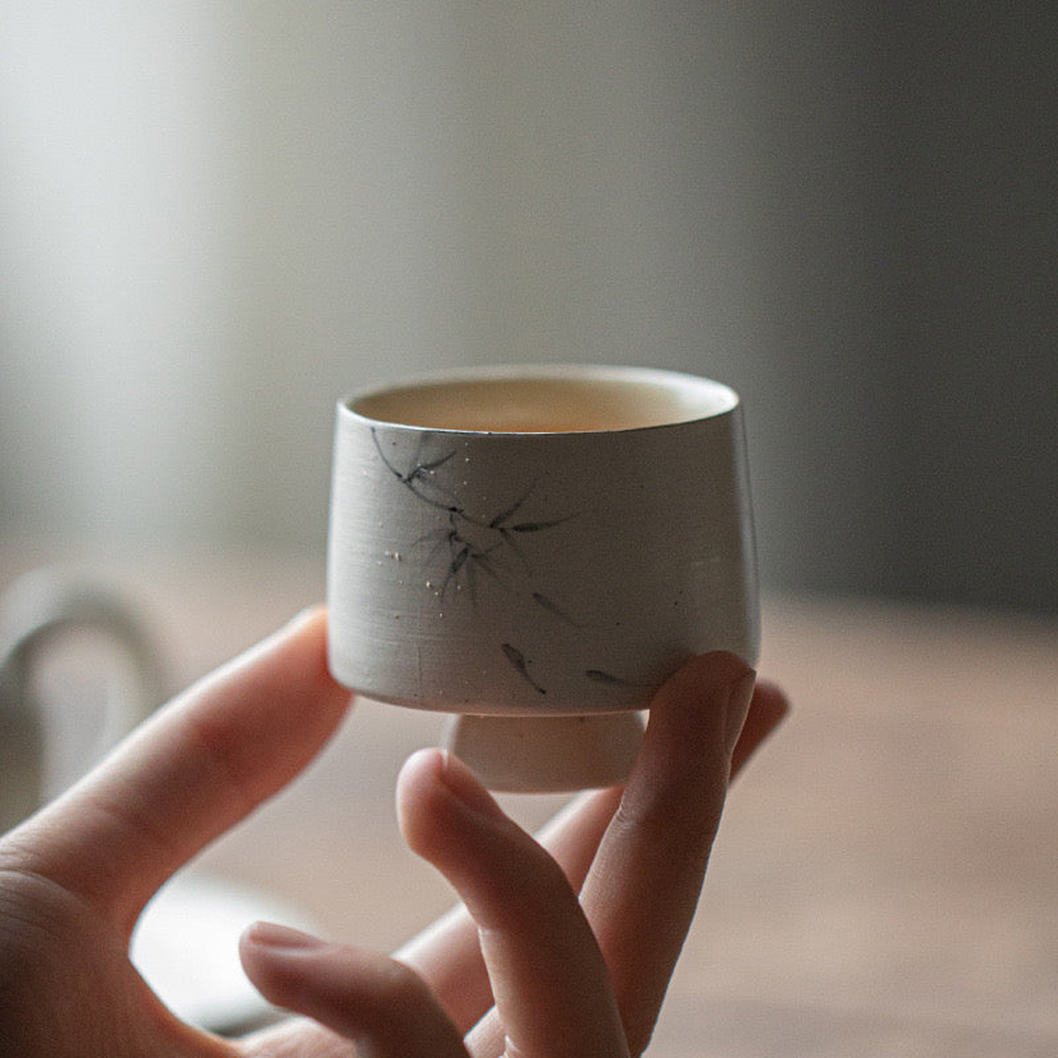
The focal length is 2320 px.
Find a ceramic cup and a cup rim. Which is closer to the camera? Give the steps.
Ceramic cup: at (538, 545), depth ≈ 32.9 cm
Cup rim: at (611, 376), depth ≈ 37.8 cm
Comparison: 32.9 < 37.8
Closer to the camera: ceramic cup
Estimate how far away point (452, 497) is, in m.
0.331
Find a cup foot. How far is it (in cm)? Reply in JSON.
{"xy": [546, 750], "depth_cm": 34.8}
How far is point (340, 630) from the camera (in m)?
0.352
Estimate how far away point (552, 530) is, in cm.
32.9
